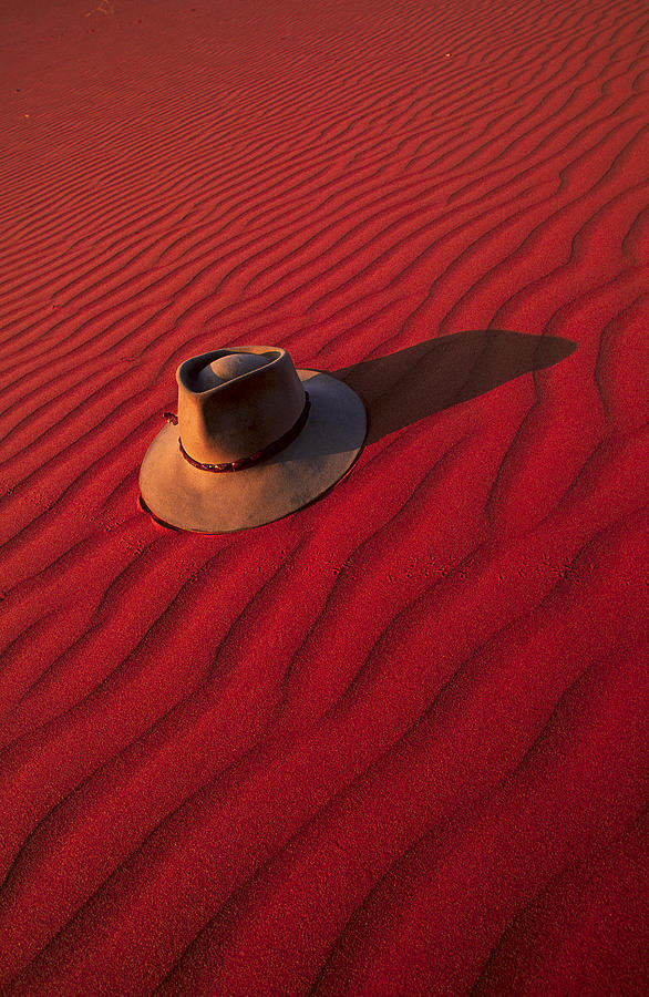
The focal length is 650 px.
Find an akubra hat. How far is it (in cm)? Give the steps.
Pixel: (248, 441)
Edges: (142, 492), (354, 392)
Apparent span = sqrt((354 - 142)^2 + (492 - 392)^2) = 234 px
Real span ≈ 33.3 cm
Depth = focal length * real span / apparent span = 650 * 33.3 / 234 = 92.5 cm
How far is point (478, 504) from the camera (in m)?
0.86
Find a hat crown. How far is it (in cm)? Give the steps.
Pixel: (236, 402)
Edges: (179, 432), (295, 370)
Apparent span = sqrt((295 - 179)^2 + (432 - 370)^2) = 132 px
Real span ≈ 17.9 cm
Depth = focal length * real span / apparent span = 650 * 17.9 / 132 = 88.1 cm
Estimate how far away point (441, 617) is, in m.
0.77
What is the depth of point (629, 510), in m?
0.81
